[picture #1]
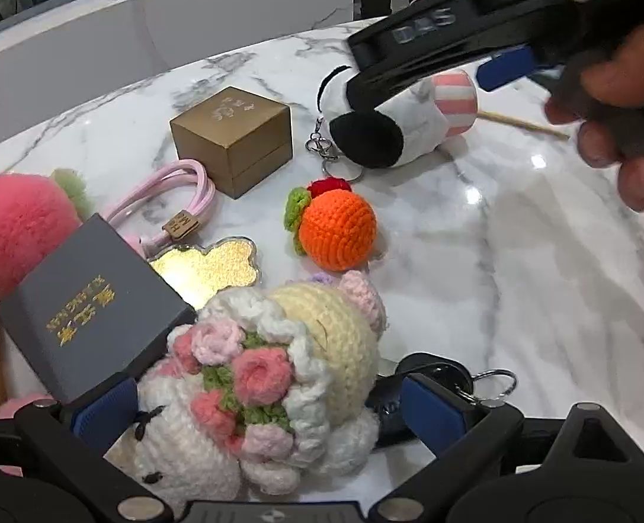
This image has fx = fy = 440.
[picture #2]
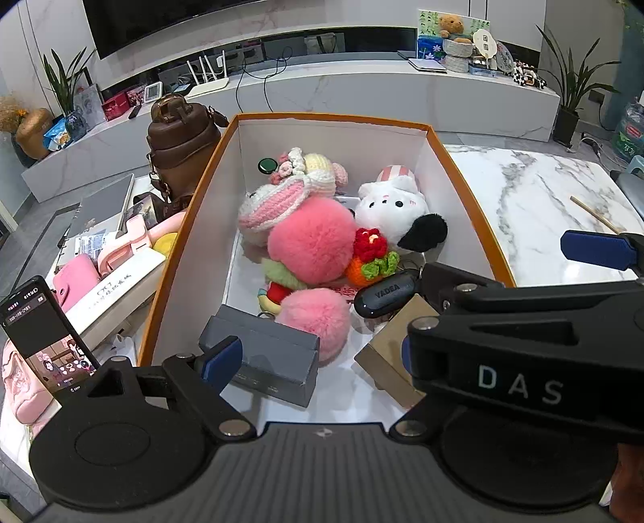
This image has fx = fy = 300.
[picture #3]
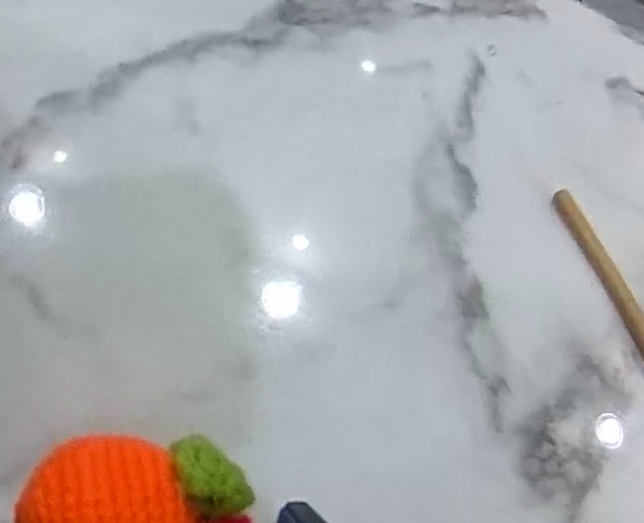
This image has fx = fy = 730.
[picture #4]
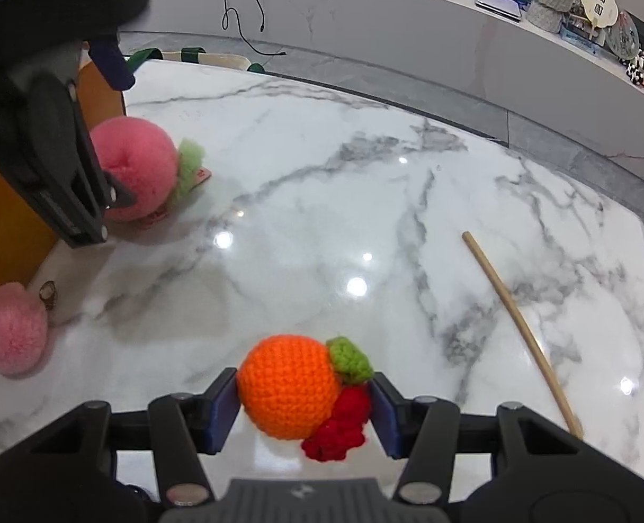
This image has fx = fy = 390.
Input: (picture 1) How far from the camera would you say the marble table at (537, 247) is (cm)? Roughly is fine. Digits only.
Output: 26
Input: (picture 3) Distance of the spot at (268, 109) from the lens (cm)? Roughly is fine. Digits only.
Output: 25
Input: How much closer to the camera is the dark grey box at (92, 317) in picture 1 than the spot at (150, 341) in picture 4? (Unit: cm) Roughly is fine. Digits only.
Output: 7
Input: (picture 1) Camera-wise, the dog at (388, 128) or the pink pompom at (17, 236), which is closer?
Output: pink pompom
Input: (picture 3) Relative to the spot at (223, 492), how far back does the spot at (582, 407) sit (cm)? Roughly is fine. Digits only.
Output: 7
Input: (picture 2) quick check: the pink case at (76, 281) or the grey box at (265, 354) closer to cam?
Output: grey box
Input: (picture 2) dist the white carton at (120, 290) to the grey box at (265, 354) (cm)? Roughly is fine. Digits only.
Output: 20
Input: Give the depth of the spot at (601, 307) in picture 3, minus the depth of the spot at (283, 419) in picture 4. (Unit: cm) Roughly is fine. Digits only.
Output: 12
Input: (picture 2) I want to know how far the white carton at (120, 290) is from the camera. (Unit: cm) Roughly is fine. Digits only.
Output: 26
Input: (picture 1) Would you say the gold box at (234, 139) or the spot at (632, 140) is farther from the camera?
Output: gold box at (234, 139)
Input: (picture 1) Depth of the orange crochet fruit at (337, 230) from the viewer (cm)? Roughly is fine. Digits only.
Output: 22
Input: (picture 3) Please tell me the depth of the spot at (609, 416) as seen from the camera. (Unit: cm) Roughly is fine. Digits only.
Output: 22
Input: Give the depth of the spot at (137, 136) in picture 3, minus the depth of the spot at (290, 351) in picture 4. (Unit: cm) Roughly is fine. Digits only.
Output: 11
